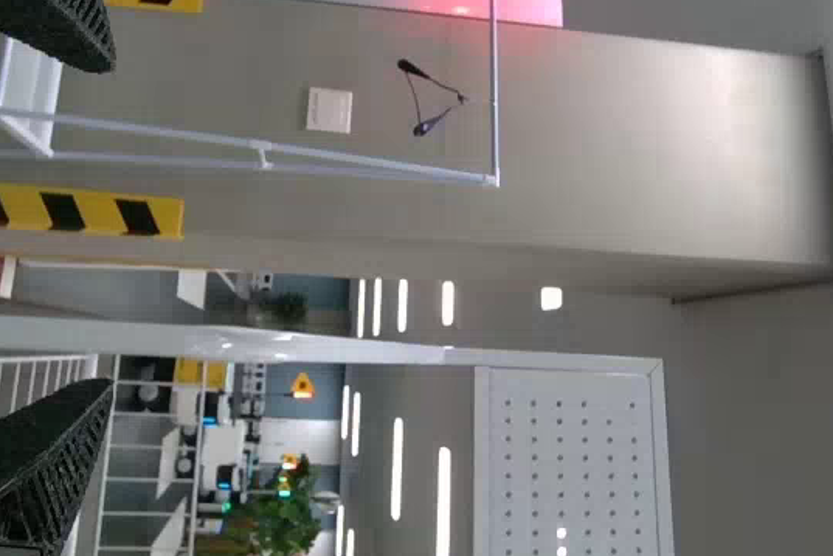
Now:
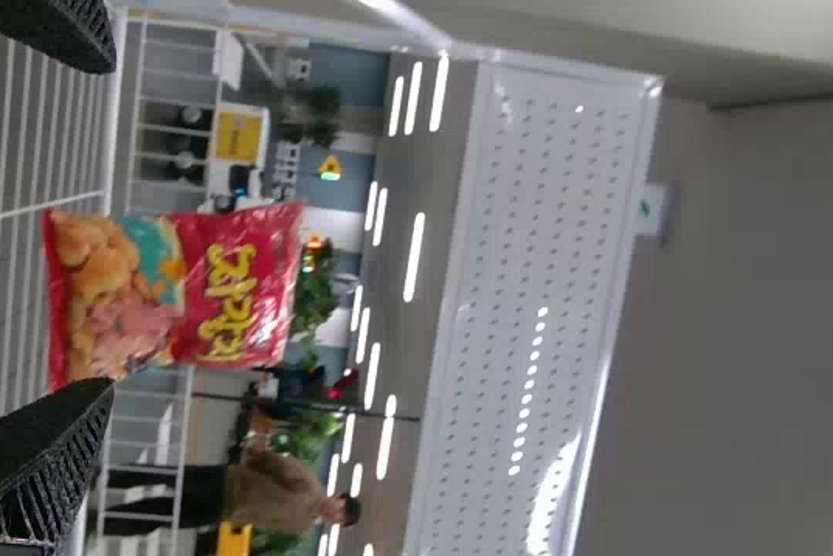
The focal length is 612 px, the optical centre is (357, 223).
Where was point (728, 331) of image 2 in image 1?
[755, 543]
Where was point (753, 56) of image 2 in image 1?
[704, 260]
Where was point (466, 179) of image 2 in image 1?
[479, 497]
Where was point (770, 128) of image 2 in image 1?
[734, 318]
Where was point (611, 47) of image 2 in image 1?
[571, 261]
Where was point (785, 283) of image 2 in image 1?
[800, 483]
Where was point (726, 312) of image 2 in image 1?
[747, 520]
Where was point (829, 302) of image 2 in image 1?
out of view
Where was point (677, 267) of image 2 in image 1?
[680, 469]
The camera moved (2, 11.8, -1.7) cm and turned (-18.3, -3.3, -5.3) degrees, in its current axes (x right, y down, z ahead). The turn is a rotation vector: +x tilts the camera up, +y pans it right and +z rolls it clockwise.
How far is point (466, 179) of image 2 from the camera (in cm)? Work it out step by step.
Same point in image 1: (479, 497)
Lens distortion: small
With the camera's turn undone = (479, 497) rotated by (18.3, 3.3, 5.3) degrees = (489, 298)
Disparity in y = 298 - 179 = 119 px
Pixels from centre = 298 - 223 = 75 px
Depth = (focal length · move down - pixels from centre · move ahead) / disparity = (612 · 11.8 - 75 · (-1.7)) / 119 = (7221.6 - (-127.5)) / 119 = 7349.1 / 119 = 61.8 cm
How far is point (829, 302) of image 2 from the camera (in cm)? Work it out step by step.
Same point in image 1: out of view, so can't triangulate
Depth ≈ 177.1 cm
